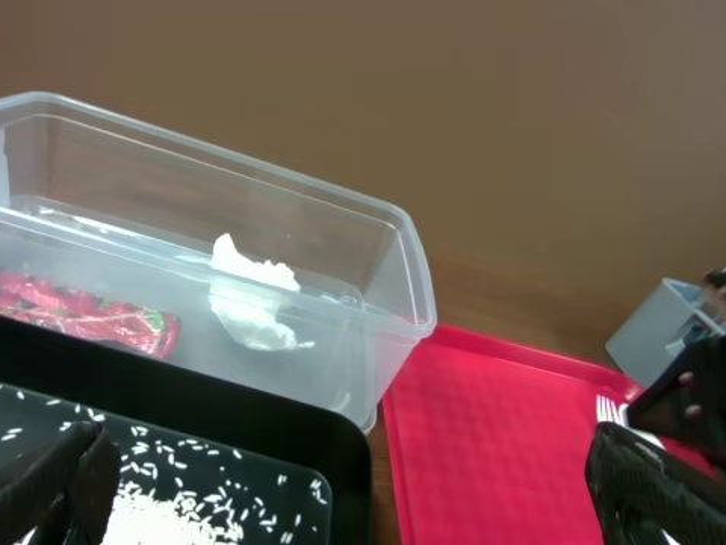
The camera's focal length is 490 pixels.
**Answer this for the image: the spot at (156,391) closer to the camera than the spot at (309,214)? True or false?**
True

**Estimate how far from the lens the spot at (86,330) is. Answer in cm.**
30.6

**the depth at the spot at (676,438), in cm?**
31.5

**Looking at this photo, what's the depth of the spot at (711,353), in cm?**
29.8

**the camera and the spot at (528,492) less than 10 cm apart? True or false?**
False

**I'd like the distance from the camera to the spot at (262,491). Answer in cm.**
27.0

